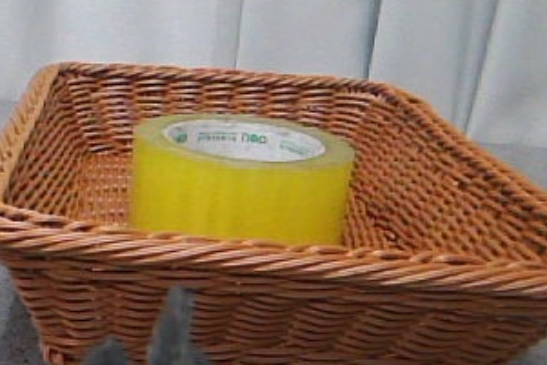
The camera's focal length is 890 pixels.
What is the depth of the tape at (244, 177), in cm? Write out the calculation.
Real size ≈ 10.3 cm
Opposite edges: (133, 168), (348, 187)
Apparent size = sqrt((348 - 133)^2 + (187 - 168)^2) = 216 px
Distance = focal length * real size / apparent size = 890 * 10.3 / 216 = 42.4 cm
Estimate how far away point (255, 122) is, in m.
0.490
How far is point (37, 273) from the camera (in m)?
0.306
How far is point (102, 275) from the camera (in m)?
0.299
